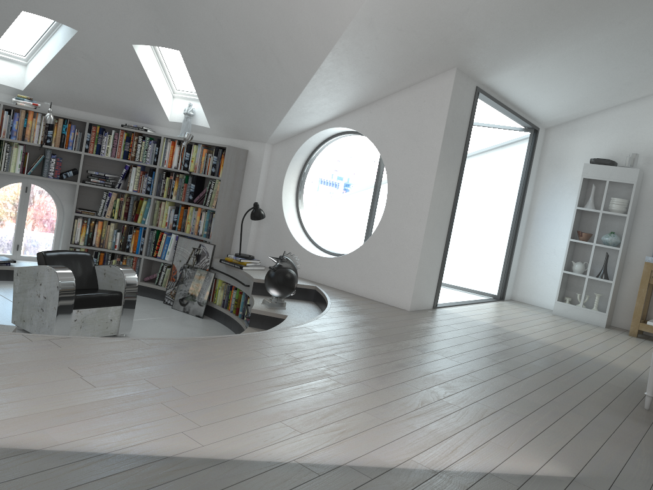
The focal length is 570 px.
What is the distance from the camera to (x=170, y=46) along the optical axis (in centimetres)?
606

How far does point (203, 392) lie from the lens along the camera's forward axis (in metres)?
2.63

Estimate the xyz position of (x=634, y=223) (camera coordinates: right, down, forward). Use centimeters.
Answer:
(393, -6, 720)

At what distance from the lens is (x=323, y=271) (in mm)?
6356

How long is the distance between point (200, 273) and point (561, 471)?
5.00 m

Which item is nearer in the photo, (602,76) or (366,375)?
(366,375)

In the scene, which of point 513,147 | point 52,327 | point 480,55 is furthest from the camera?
point 513,147

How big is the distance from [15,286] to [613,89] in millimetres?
6834

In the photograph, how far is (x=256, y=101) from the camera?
20.2ft

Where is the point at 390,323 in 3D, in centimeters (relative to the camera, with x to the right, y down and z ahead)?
(56, 83, 491)

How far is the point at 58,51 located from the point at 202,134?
6.17 ft

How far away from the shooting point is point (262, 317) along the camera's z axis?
208 inches

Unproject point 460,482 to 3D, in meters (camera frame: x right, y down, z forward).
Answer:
(0.52, 0.99, 2.21)

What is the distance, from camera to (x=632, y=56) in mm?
5902

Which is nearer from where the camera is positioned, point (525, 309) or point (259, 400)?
point (259, 400)

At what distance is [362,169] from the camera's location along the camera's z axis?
36.9 metres

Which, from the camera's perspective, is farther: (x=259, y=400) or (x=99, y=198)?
(x=99, y=198)

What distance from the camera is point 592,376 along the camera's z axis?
4334 millimetres

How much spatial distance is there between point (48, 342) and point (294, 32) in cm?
323

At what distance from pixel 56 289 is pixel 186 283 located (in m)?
2.12

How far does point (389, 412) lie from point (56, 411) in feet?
4.96

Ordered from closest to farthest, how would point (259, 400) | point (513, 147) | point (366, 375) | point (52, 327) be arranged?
1. point (259, 400)
2. point (366, 375)
3. point (52, 327)
4. point (513, 147)

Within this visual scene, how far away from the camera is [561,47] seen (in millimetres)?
5445
